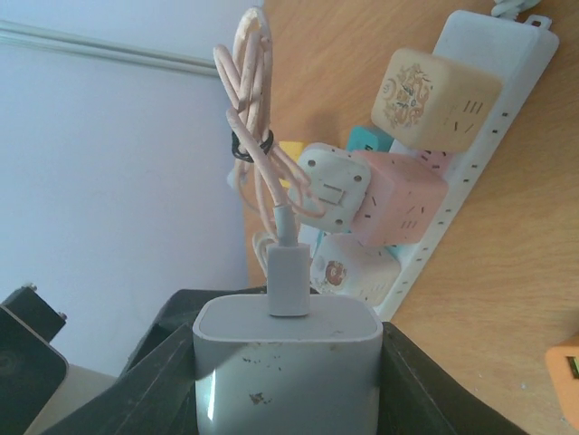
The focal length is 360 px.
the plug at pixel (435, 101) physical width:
7.5 cm
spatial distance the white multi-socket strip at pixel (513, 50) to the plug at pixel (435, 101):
6.8 cm
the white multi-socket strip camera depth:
23.1 cm
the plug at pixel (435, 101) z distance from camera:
22.0 cm
